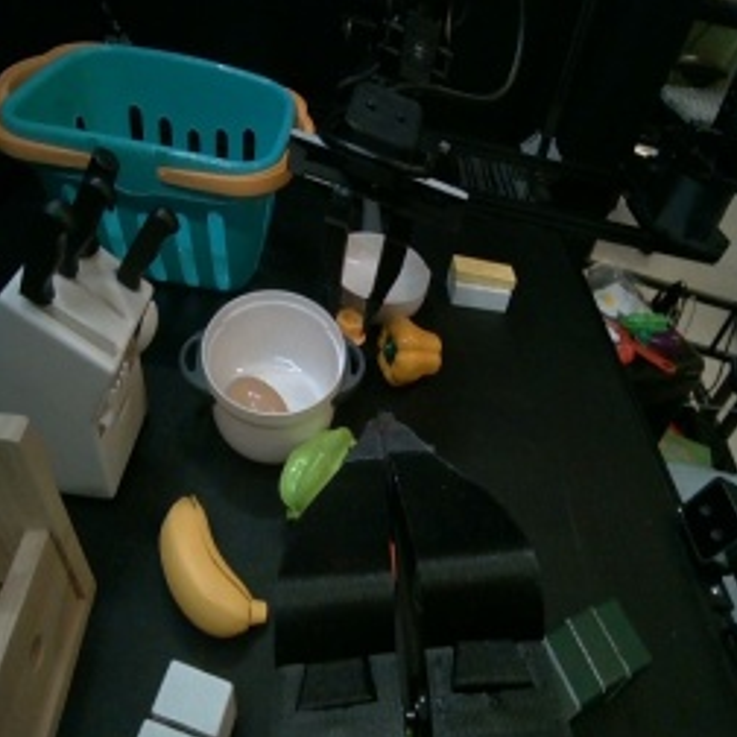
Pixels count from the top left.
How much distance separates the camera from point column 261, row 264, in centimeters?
About 50.7 cm.
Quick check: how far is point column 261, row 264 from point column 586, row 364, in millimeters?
They're about 365 mm apart.
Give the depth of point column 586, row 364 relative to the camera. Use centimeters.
Maybe 49.6 cm.
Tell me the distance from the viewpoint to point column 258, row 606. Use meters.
Its depth is about 0.280 m.
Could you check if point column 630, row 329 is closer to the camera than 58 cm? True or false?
False
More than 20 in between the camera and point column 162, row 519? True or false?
False
